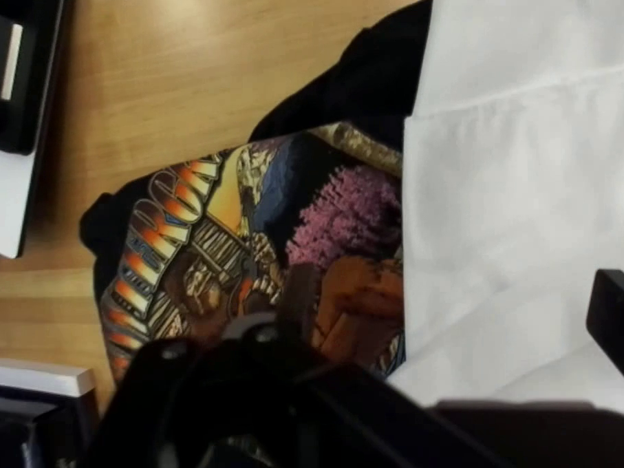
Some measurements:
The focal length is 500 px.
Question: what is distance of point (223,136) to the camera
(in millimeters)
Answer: 375 millimetres

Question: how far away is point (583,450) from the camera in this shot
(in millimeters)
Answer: 80 millimetres

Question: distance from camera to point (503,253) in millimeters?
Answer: 236 millimetres

